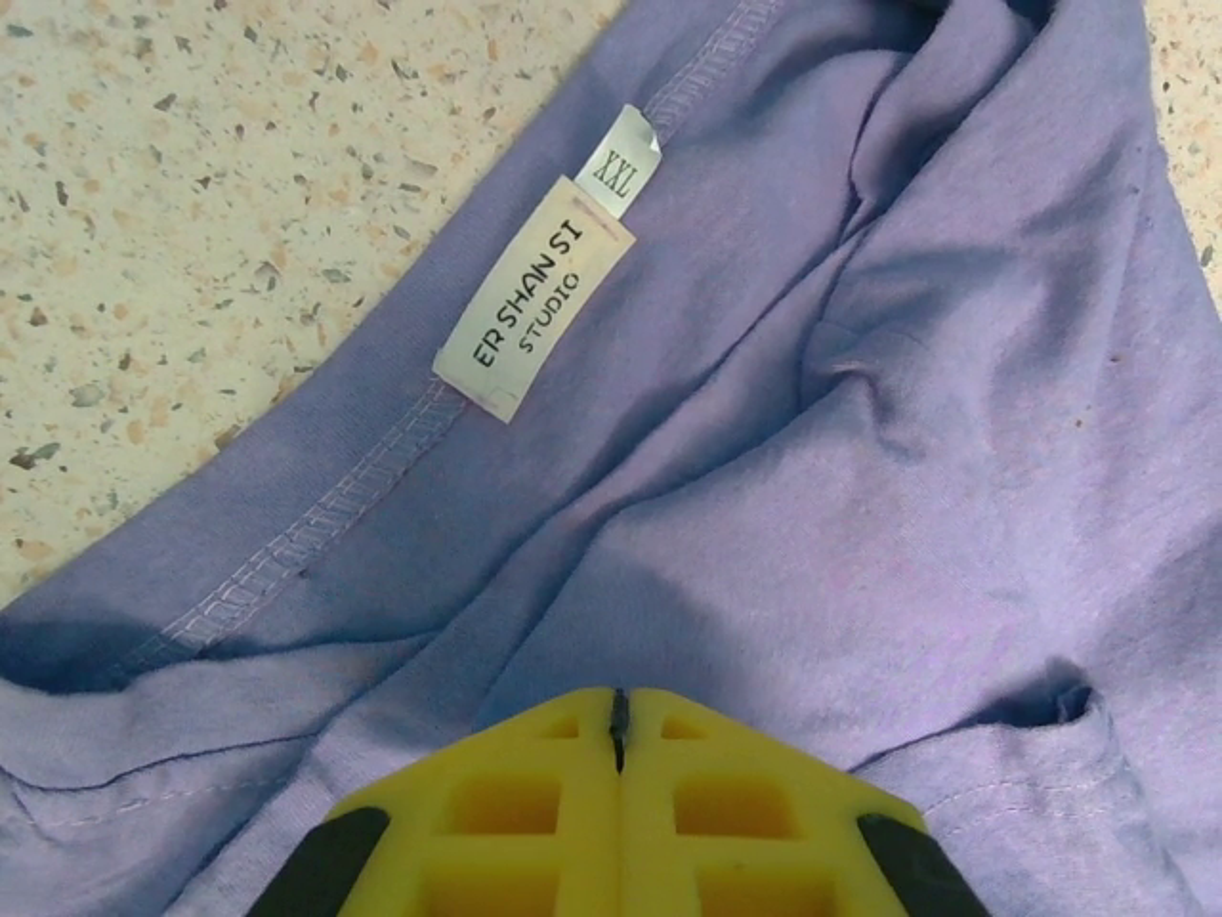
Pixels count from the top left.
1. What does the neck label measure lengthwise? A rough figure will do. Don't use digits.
two inches
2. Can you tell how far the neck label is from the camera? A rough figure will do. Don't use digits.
five inches
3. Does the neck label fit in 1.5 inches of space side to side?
yep
